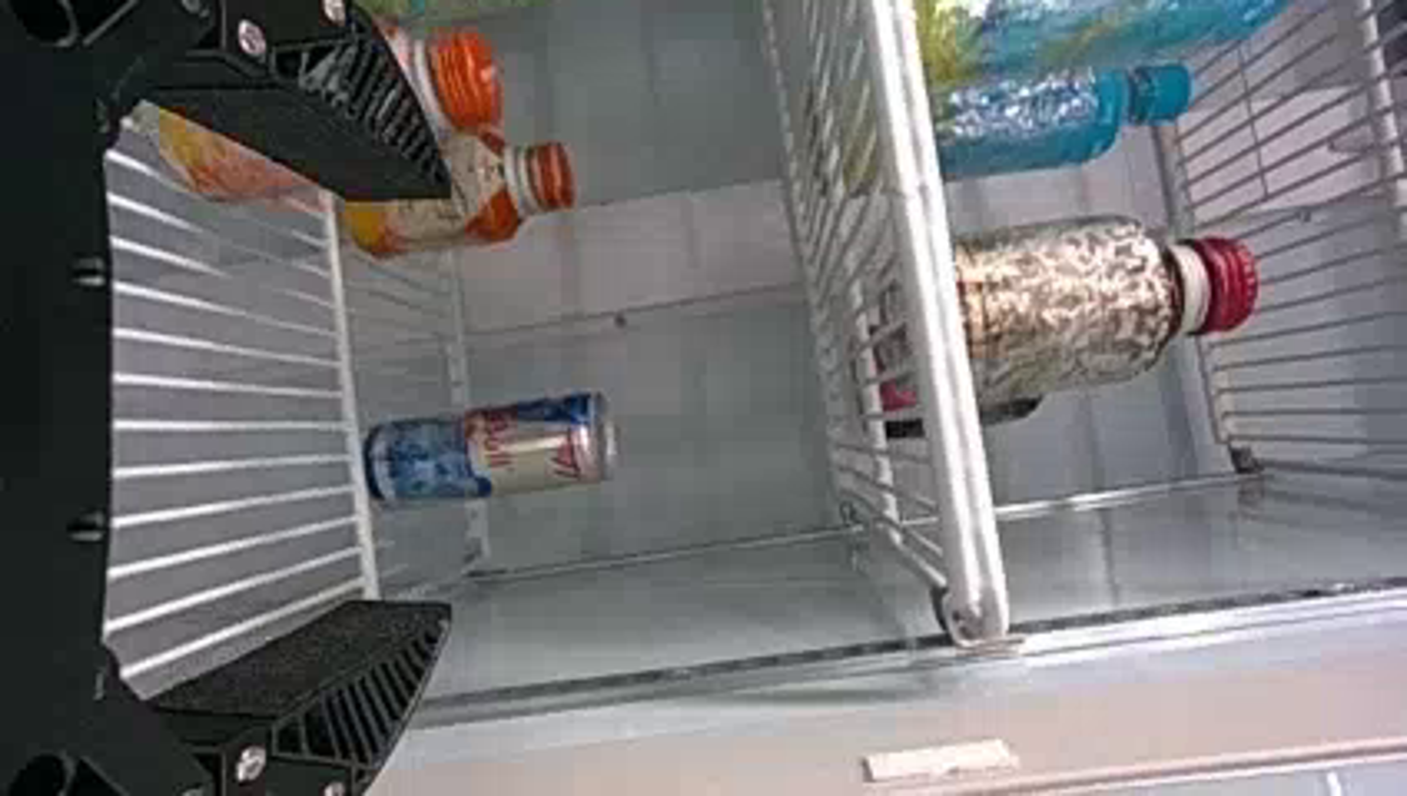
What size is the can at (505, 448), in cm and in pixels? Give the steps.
Actual size ≈ 13.4 cm
Opposite edges: (367, 471), (606, 433)
Apparent size = sqrt((606 - 367)^2 + (471 - 433)^2) = 242 px
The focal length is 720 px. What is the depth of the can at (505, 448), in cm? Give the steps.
Distance from the camera = focal length * actual size / apparent size = 720 * 13.4 / 242 = 39.9 cm
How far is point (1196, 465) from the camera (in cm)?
53.5
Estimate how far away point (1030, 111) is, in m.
0.380
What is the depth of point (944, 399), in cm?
20.7
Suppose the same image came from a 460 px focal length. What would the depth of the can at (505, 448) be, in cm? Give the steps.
Distance from the camera = focal length * actual size / apparent size = 460 * 13.4 / 242 = 25.5 cm
